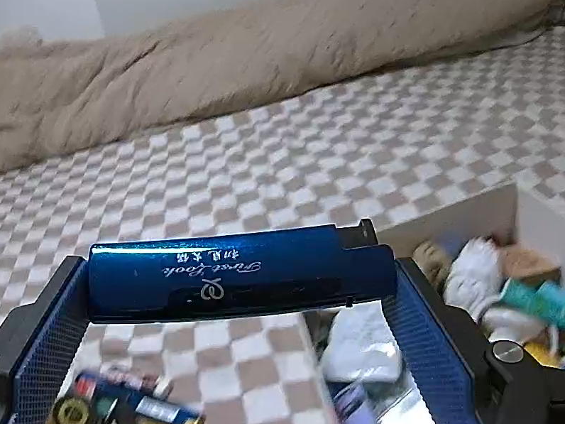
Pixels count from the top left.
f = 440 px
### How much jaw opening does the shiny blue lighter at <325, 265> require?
0.020 m

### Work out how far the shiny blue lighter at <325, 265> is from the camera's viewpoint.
0.102 m

